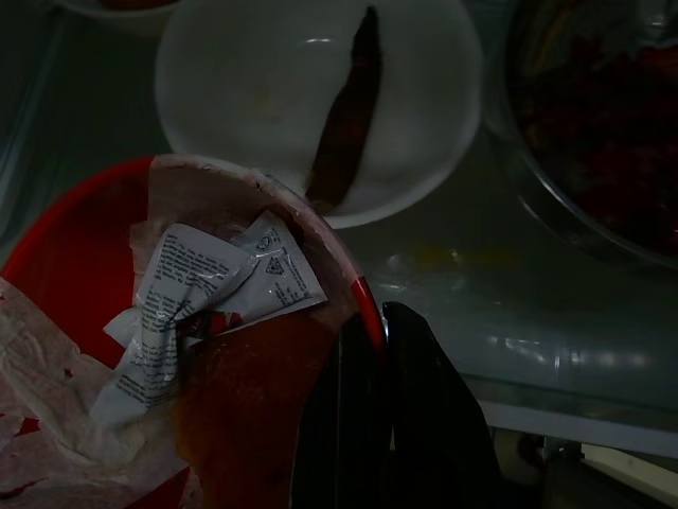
1. Find the distance between the surface at column 507, row 134 and the camera.
0.182 m or so.
2. Find the distance between the surface at column 540, row 198 and the camera.
0.184 m or so.
3. Find the distance between the surface at column 236, row 344 and the camera.
0.129 m or so.
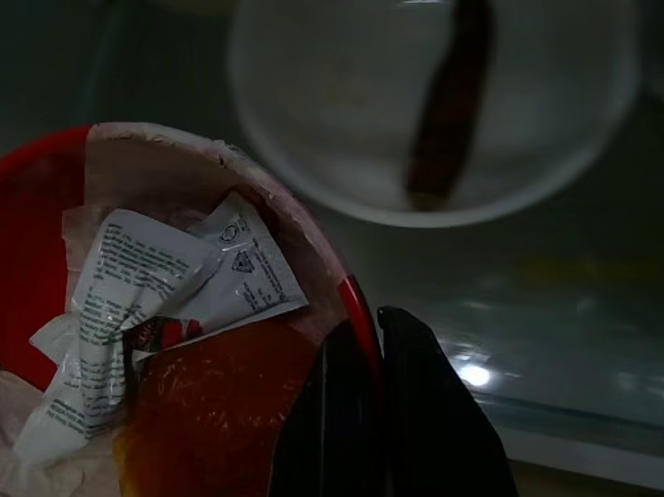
4. Find the distance between the surface at column 219, row 458 and the camera.
0.114 m or so.
5. Find the distance between the surface at column 516, row 156 and the camera.
0.222 m or so.
6. Find the distance between the surface at column 229, row 423 and the camera.
0.115 m or so.
